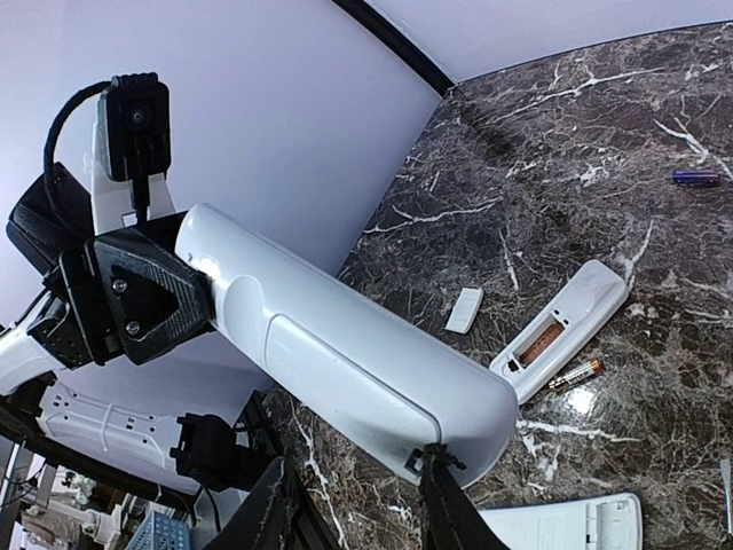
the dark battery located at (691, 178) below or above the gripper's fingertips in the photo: Above.
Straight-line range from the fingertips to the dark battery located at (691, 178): 0.34 m.
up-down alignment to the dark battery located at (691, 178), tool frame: Up by 0.06 m.
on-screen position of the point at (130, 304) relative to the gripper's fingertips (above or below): Above.
